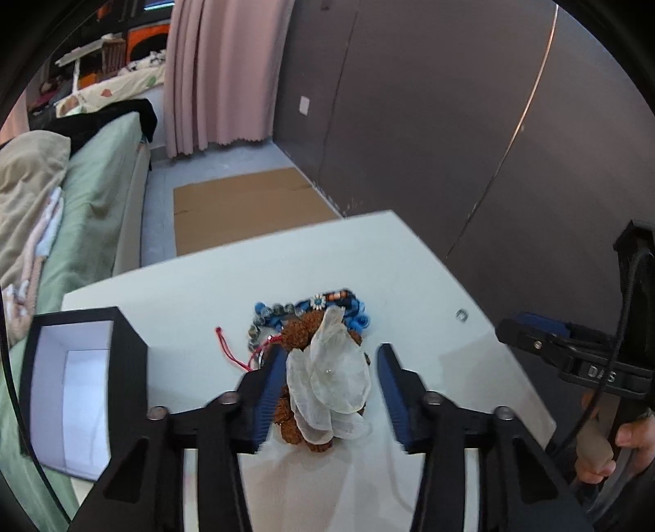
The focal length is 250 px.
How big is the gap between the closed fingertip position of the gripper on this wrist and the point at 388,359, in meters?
0.039

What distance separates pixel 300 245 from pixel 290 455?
20.2cm

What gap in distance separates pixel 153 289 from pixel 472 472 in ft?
1.074

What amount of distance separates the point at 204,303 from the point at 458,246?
62.6cm

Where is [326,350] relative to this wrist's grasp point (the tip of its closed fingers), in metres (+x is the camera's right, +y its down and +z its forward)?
(-0.002, 0.005, 0.019)

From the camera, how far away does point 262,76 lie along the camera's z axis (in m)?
1.020

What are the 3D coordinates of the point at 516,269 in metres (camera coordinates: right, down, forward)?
(0.441, -0.035, 0.473)

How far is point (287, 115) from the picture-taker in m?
1.213

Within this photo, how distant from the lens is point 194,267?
22.4cm

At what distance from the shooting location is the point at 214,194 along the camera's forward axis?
1.028 m

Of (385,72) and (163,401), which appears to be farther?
(385,72)

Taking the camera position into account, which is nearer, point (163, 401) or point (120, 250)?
point (163, 401)

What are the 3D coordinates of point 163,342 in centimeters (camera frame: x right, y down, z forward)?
(-13.6, 4.8, 17.1)

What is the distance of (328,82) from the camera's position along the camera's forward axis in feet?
2.724

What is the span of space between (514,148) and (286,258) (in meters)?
0.541

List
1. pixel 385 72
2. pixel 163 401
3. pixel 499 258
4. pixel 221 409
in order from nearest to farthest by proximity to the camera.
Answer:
pixel 221 409 → pixel 163 401 → pixel 499 258 → pixel 385 72

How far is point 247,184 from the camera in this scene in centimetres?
111.3

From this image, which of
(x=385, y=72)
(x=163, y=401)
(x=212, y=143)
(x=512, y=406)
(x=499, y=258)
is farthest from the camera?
(x=212, y=143)

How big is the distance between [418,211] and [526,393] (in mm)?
618

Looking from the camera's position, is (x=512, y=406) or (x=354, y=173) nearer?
(x=512, y=406)

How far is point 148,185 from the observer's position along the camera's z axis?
3.321 ft

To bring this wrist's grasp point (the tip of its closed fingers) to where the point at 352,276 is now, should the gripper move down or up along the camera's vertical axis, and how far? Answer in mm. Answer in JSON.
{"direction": "up", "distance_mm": 43}

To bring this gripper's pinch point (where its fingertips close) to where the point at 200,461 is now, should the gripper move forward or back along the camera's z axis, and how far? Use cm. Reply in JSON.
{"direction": "back", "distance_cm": 8.5}

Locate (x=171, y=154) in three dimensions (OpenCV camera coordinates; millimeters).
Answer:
(-919, -755, 1115)

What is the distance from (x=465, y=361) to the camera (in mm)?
209

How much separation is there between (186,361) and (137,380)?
4.6 cm

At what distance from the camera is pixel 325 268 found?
0.253 metres
